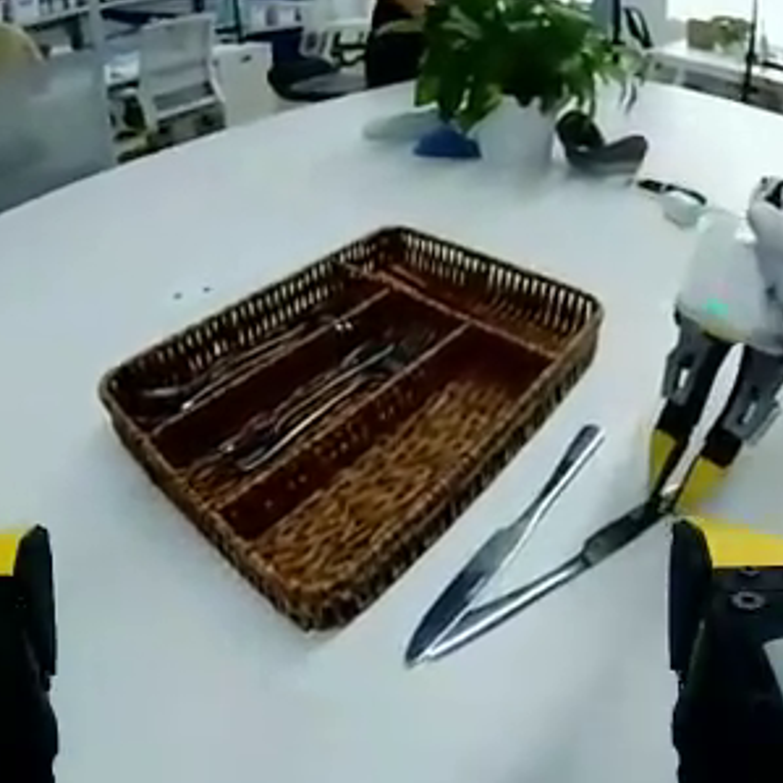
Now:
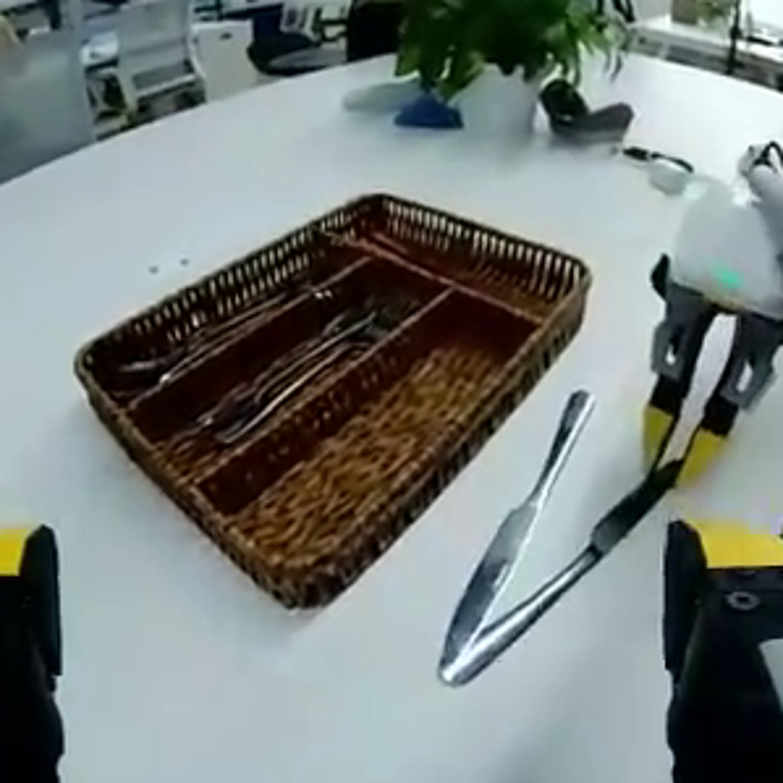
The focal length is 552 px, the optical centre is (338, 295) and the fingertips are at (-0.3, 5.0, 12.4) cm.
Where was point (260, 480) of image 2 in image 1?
[279, 507]
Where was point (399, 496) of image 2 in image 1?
[413, 525]
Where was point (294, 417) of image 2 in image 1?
[313, 447]
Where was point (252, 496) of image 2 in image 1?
[271, 522]
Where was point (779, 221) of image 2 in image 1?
[771, 260]
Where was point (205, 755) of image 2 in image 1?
[221, 769]
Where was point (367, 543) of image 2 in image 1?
[382, 570]
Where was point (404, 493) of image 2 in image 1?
[418, 522]
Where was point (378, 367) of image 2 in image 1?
[395, 400]
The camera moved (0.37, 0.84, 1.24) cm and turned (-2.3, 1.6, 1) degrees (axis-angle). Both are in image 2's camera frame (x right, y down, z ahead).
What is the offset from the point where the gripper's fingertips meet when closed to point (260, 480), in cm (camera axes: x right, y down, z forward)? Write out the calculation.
Same point in image 1: (279, 507)
Lens distortion: small
Corrected for the turn = (279, 507) rotated by (2.3, -1.6, -1) degrees = (268, 484)
Parallax in x = 268 − 260 = 8 px, too small to triangulate
Depth by eye ≈ 32.9 cm
Right of the camera ≈ -4.9 cm
Down from the camera ≈ 11.6 cm
Offset = (right, down, depth) − fingertips = (-4.9, 11.6, 32.9) − (-0.3, 5.0, 12.4) = (-4.6, 6.6, 20.5) cm
Between the fingers? no
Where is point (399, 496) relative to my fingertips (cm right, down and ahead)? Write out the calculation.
Same point in image 1: (413, 525)
Lens distortion: too large to triangulate
Depth by eye ≈ 28.0 cm
Right of the camera ≈ 3.3 cm
Down from the camera ≈ 10.7 cm
Offset = (right, down, depth) − fingertips = (3.3, 10.7, 28.0) − (-0.3, 5.0, 12.4) = (3.6, 5.7, 15.6) cm
Between the fingers? no
